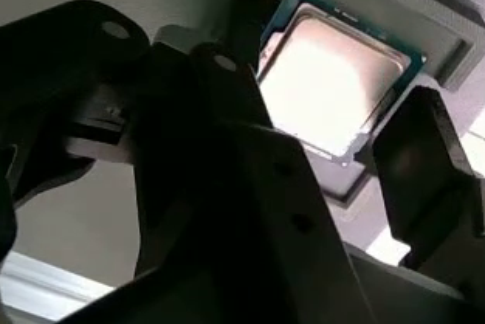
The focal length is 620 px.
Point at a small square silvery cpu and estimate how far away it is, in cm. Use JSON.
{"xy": [332, 75], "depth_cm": 14.5}
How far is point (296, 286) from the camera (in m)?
0.07
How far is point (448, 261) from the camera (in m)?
0.11
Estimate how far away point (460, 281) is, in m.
0.10
